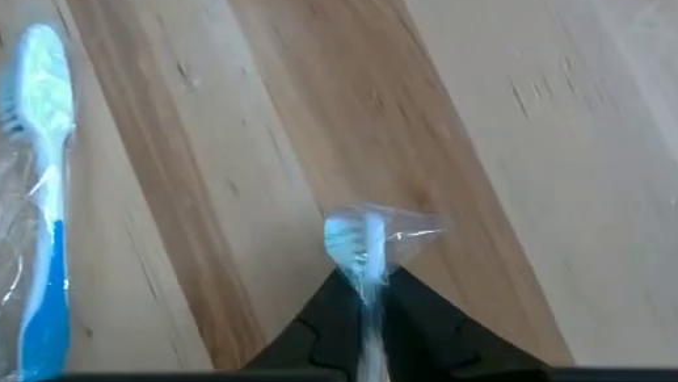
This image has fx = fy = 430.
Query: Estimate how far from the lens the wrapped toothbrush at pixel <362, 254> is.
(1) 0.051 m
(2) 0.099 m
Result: (2) 0.099 m
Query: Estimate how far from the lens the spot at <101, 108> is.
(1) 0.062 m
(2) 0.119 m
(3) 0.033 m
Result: (2) 0.119 m
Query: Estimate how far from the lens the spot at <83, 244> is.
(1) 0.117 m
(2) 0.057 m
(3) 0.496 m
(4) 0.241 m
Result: (1) 0.117 m
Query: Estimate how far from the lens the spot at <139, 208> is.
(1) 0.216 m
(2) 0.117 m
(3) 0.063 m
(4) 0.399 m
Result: (2) 0.117 m
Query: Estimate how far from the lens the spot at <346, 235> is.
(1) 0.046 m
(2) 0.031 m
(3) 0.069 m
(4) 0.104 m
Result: (4) 0.104 m
